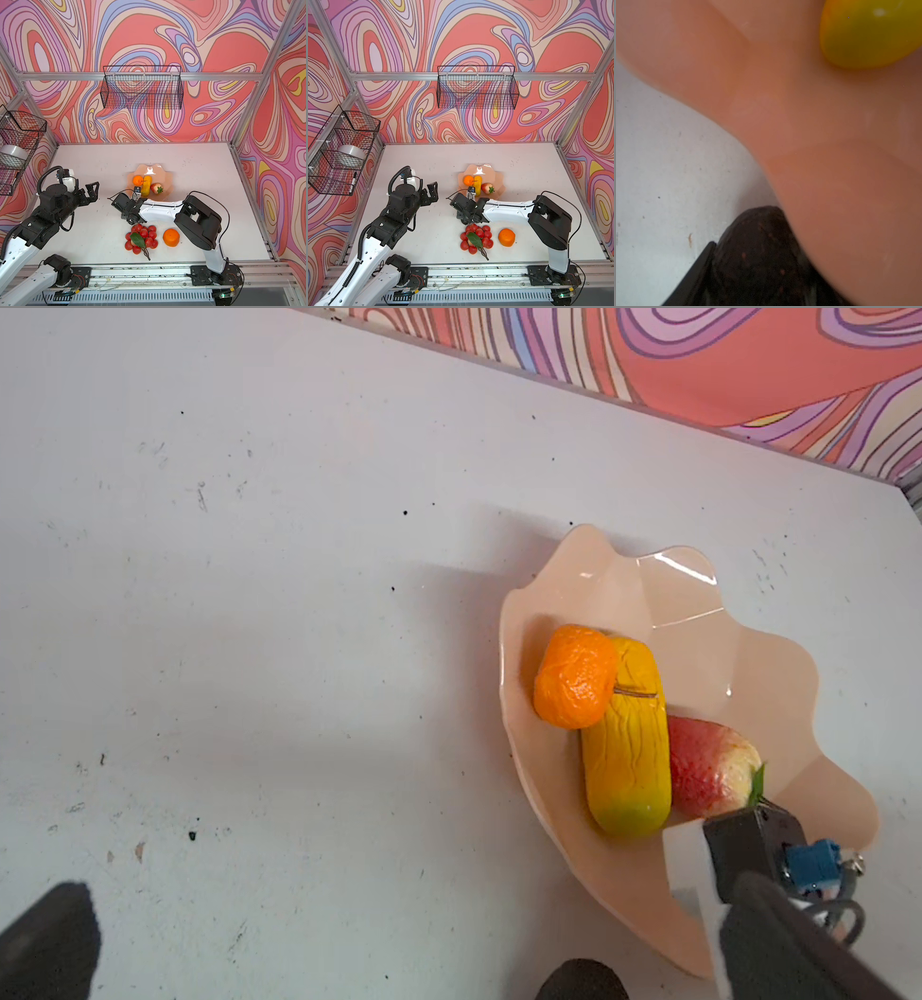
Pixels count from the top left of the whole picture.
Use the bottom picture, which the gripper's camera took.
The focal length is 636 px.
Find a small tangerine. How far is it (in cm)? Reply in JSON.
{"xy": [572, 676], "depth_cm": 35.5}
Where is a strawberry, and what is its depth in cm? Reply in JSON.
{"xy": [705, 771], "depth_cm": 37.6}
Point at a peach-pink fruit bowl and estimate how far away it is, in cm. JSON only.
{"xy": [618, 574], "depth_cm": 44.4}
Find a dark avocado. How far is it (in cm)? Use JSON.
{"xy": [576, 985], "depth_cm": 31.0}
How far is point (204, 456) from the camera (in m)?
0.43
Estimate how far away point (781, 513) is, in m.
0.65
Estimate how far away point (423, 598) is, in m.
0.43
